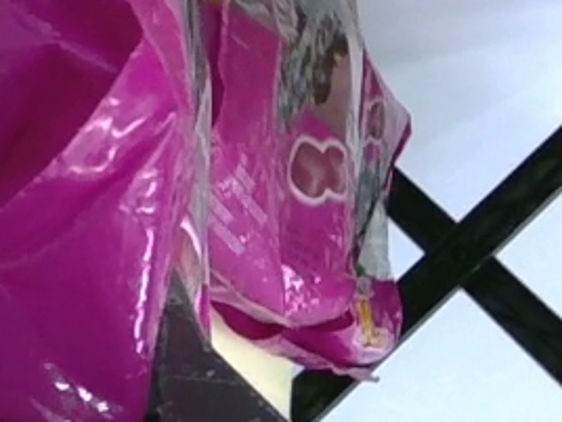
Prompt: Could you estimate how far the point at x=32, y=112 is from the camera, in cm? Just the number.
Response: 8.3

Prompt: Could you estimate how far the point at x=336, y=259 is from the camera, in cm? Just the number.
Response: 33.5

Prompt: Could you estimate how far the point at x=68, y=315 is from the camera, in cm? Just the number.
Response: 8.2

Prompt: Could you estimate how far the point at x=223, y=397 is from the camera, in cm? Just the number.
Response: 8.8

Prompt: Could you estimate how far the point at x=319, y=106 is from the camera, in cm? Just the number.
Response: 32.0

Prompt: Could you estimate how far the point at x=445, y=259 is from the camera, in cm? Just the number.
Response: 53.4

